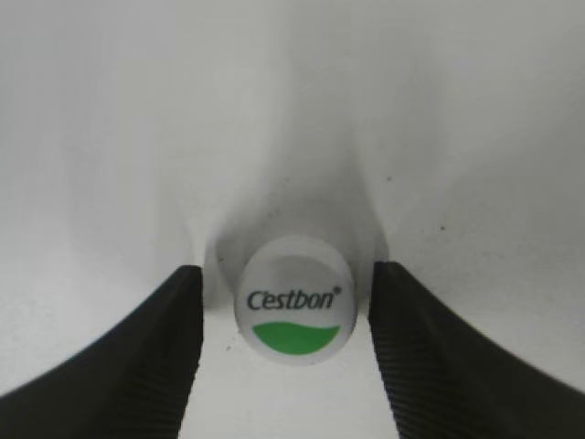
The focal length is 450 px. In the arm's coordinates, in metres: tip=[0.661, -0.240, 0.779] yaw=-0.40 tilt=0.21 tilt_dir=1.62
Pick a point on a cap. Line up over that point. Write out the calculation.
Cap: pixel (292, 311)
Where the gripper would land: (290, 296)
Offset right in the picture ≈ 0.002 m
Offset up in the picture ≈ 0.006 m, after correcting for the viewing angle (in raw pixels, the point is below the landing spot)
Picture right, in the arm's axes = (cos(yaw), sin(yaw)) = (cos(-0.40), sin(-0.40)) = (0.921, -0.389)
Picture up, in the arm's axes = (-sin(yaw), cos(yaw)) = (0.389, 0.921)
Move = offset right × picture right + offset up × picture up = 0.002 × (0.921, -0.389) + 0.006 × (0.389, 0.921) = (0.004, 0.005) m
Target = tip + move = (0.661, -0.240) + (0.004, 0.005) = (0.665, -0.235) m
Distance to move = √(0.004² + 0.005²) = 0.006 m
Lined up to begin with (within 0.02 m)? 0.006 < 0.02, so yes
